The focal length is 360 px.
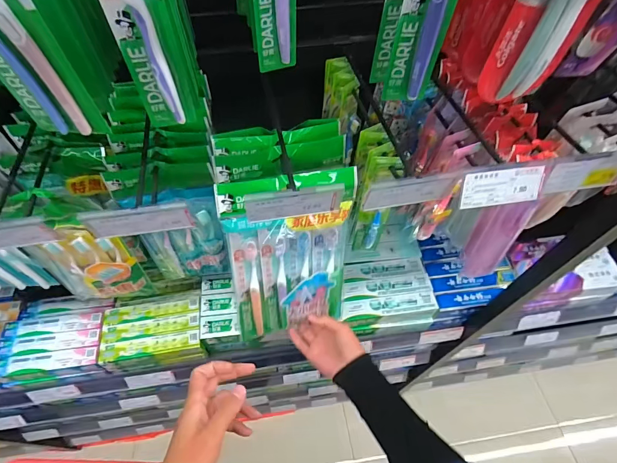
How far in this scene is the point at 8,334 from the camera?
65.0cm

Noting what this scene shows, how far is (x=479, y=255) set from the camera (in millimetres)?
598

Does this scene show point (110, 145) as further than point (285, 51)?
Yes

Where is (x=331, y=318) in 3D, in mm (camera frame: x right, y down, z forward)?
(35, 136, 566)

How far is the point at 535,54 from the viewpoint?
322mm

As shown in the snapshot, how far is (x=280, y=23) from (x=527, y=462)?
1.952 m

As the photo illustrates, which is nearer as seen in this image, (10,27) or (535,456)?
(10,27)

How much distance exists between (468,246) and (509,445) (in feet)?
4.974

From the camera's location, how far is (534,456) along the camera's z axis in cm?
154.7

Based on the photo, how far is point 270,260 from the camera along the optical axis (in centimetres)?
49.6

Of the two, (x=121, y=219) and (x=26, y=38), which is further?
(x=121, y=219)

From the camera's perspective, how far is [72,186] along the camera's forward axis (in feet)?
1.568

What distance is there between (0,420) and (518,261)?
1243mm

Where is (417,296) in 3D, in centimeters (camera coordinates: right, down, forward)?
(21.6, 13.0, 72.5)

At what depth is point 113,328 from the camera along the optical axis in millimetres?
668

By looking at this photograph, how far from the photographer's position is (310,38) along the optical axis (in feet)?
1.831

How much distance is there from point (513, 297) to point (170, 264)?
59.0 cm

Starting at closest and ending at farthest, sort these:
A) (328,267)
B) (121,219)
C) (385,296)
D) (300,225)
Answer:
(121,219) < (300,225) < (328,267) < (385,296)

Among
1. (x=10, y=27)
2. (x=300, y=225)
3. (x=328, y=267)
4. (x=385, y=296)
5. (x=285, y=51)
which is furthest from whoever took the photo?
(x=385, y=296)

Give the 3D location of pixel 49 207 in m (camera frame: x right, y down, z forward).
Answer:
(-0.312, -0.029, 0.415)

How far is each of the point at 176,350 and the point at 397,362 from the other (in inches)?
23.62

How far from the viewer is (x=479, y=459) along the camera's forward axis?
170.9cm

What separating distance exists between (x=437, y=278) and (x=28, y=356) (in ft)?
2.605
